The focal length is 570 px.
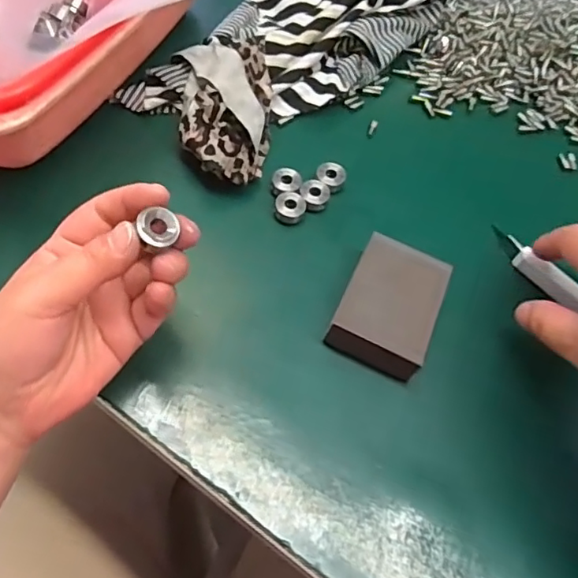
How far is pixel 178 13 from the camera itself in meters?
0.417

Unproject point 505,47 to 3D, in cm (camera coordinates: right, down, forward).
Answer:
(17.1, -19.3, 45.9)

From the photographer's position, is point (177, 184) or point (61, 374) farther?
point (177, 184)

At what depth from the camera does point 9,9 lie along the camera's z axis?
1.223 feet

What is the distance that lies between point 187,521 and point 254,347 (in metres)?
0.462

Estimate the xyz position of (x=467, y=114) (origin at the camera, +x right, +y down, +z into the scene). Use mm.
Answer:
(134, -133, 441)

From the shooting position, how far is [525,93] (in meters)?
0.457

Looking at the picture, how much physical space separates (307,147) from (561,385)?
211 millimetres

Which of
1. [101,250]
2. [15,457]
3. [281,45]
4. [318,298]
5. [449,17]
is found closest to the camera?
[101,250]

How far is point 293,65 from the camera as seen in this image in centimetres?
40.9

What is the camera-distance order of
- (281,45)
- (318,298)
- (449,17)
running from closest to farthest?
(318,298) → (281,45) → (449,17)

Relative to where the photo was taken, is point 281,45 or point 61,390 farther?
point 281,45

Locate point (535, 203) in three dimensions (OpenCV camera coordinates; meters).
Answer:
(0.165, -0.060, 0.409)

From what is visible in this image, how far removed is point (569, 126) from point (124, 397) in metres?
0.375

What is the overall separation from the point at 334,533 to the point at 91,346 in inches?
5.74

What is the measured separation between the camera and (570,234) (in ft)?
1.052

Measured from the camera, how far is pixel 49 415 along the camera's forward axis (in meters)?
0.264

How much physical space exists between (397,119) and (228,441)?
0.871 ft

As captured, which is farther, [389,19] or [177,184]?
[389,19]

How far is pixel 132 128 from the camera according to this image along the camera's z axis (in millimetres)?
387

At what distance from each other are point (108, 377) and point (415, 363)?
0.158 metres

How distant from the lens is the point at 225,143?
0.367 m

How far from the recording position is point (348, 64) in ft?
1.405
